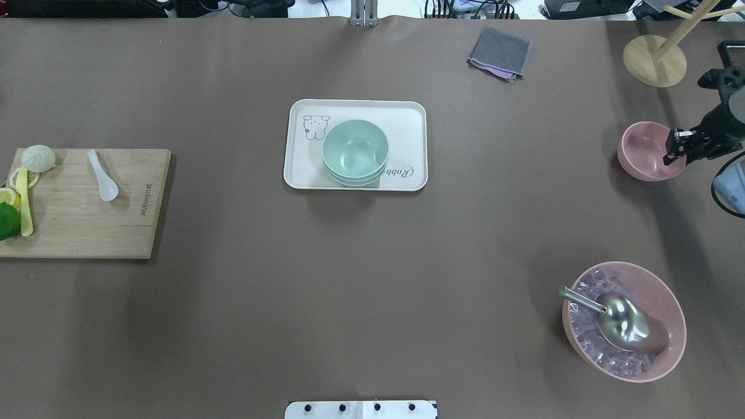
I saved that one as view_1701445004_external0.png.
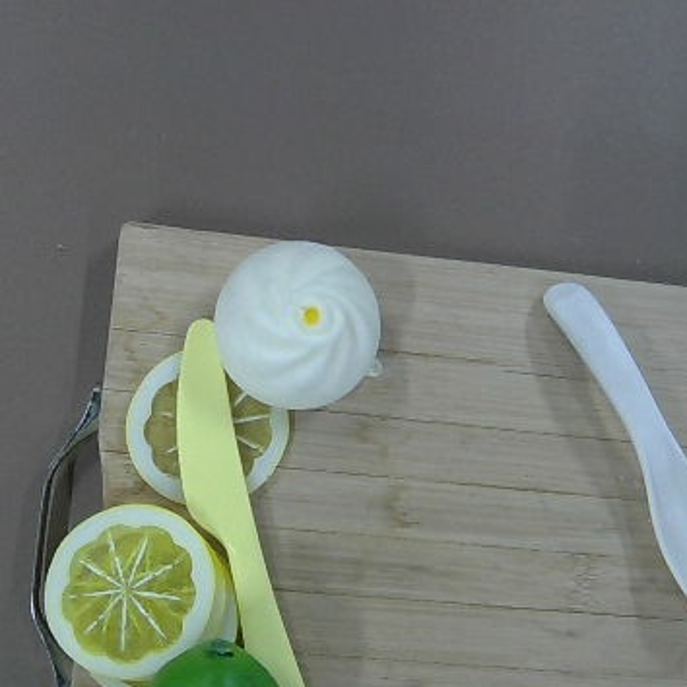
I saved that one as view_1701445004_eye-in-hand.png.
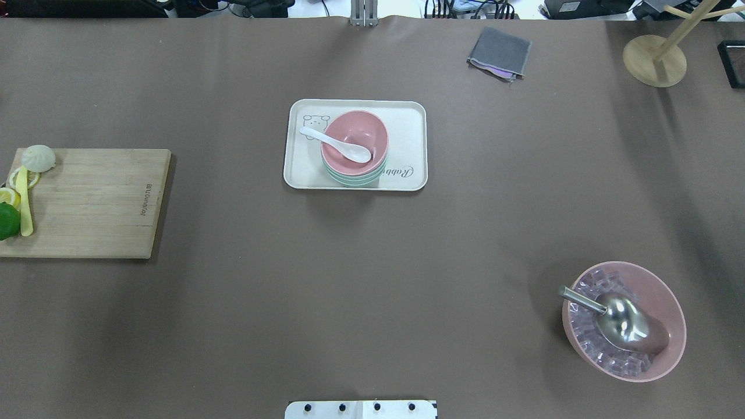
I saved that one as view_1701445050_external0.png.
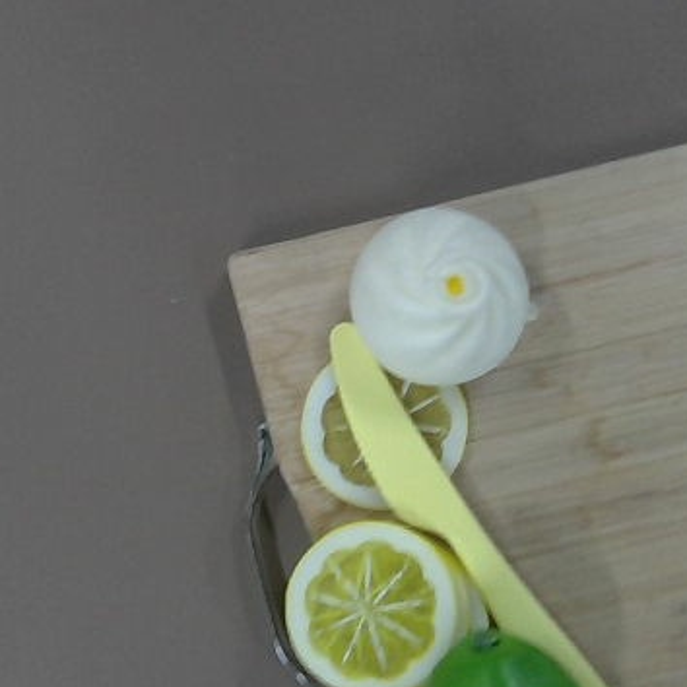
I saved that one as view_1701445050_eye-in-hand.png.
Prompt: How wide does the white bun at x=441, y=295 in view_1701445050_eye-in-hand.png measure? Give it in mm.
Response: 56 millimeters.

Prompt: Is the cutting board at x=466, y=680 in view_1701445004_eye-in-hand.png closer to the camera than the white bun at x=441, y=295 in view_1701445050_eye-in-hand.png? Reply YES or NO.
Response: NO.

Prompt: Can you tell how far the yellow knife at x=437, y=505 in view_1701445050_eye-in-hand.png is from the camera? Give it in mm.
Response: 312 millimeters.

